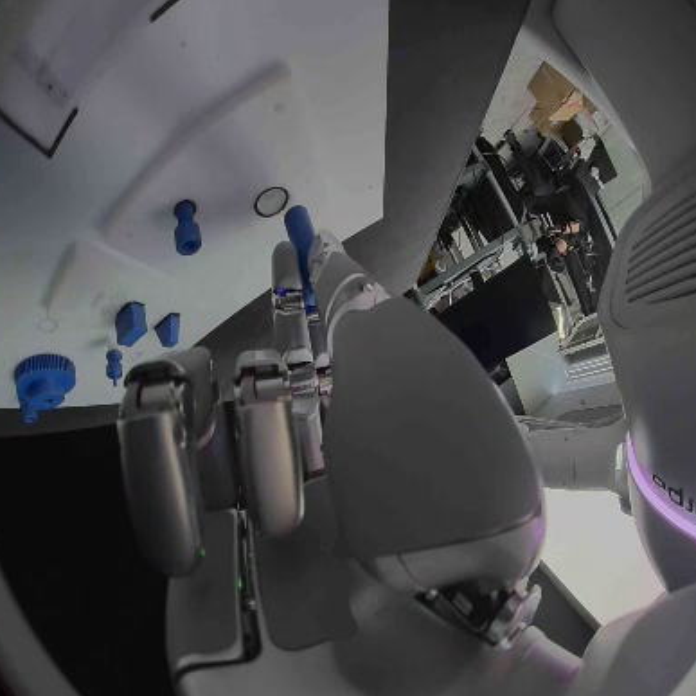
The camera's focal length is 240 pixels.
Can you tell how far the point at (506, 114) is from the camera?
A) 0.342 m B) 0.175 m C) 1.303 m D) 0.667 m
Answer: C) 1.303 m
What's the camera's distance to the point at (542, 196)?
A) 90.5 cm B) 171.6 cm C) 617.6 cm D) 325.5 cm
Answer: B) 171.6 cm
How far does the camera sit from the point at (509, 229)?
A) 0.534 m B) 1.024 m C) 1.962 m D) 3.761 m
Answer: B) 1.024 m
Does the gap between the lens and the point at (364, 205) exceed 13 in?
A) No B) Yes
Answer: A) No
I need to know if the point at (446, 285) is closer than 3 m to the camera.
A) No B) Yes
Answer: B) Yes
